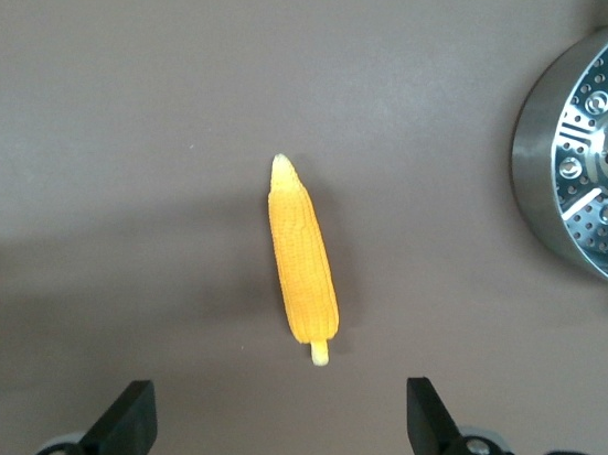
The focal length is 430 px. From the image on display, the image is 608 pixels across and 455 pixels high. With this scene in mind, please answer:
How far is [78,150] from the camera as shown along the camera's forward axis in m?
0.423

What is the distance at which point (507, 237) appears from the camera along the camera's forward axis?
410mm

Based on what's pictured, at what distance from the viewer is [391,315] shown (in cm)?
43.3

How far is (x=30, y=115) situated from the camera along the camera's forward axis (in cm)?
41.9

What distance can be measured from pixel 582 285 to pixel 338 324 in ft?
0.803

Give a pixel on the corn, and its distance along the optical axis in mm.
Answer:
(302, 262), 386 mm

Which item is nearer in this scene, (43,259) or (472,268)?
(472,268)

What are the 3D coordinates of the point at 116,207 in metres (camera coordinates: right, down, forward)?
(-0.189, -0.020, 0.431)

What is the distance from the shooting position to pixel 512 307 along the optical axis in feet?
1.387

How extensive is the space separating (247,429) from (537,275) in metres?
0.344

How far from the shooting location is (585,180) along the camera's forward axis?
1.306 ft

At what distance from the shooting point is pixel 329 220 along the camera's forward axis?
1.375ft

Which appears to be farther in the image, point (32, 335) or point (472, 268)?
point (32, 335)

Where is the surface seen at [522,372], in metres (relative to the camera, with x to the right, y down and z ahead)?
(0.226, 0.151, 0.434)

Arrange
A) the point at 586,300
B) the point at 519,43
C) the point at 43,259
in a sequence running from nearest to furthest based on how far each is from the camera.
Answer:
the point at 519,43 → the point at 586,300 → the point at 43,259

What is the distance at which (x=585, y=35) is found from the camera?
0.373 metres

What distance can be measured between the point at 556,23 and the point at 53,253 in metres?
0.532

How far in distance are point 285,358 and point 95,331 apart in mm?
205
